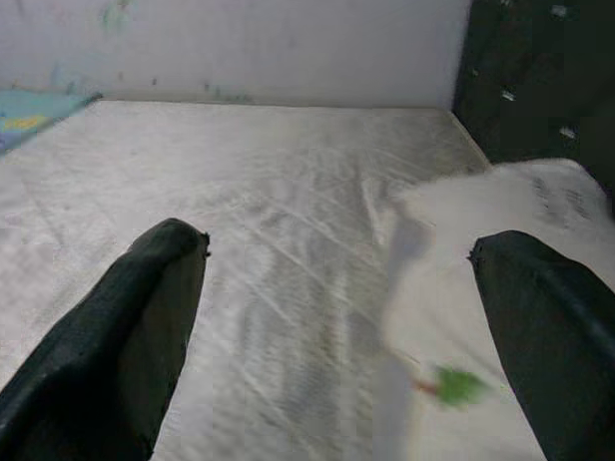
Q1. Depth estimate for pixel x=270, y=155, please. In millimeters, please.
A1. roughly 1042 mm

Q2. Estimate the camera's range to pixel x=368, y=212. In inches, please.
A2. roughly 32.3 in

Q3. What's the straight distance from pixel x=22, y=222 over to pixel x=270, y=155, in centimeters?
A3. roughly 55.2 cm

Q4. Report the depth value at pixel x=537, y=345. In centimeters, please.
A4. roughly 7.7 cm

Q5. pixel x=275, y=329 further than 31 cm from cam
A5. yep

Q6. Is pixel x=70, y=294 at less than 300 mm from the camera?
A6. nope

